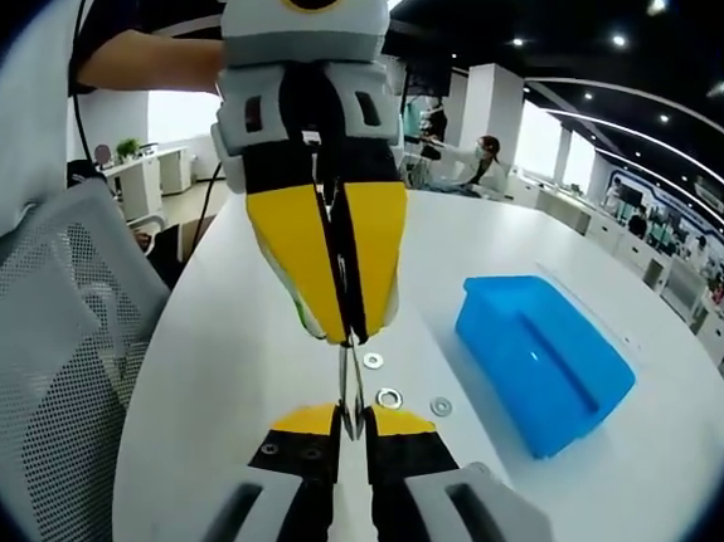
Query: what depth is the washers @ (390, 398) at
A: 0.12 m B: 0.17 m
Result: B: 0.17 m
Query: is the spot at (281, 482) further away than 0.03 m from cam
A: Yes B: No
Result: A: Yes
Query: Given the spot at (573, 214) and the spot at (373, 113), return the one farther from the camera.
A: the spot at (573, 214) B: the spot at (373, 113)
Result: A: the spot at (573, 214)
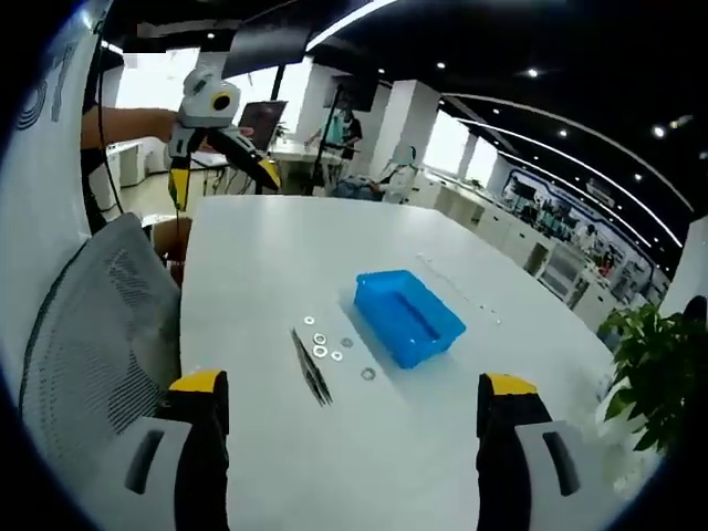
Query: what depth is the spot at (426, 410) at
A: 0.12 m B: 1.16 m C: 0.54 m D: 0.26 m
Result: D: 0.26 m
Query: is the spot at (414, 141) further away than 7 m from cam
A: Yes B: No
Result: B: No
Query: Given the spot at (371, 379) and the spot at (312, 114), return the one farther from the camera.
A: the spot at (312, 114) B: the spot at (371, 379)
Result: A: the spot at (312, 114)
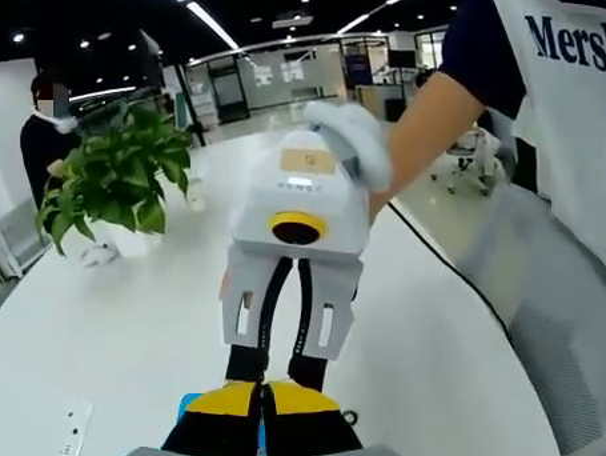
Query: what depth is the potted plant @ (115, 180) at
A: 0.95 m B: 0.44 m
Result: B: 0.44 m
Query: is the spot at (287, 155) further away than 0.06 m from cam
A: Yes B: No
Result: A: Yes
Query: Given the spot at (376, 148) and the spot at (129, 112), return the one farther from the camera.
A: the spot at (129, 112) B: the spot at (376, 148)
Result: A: the spot at (129, 112)
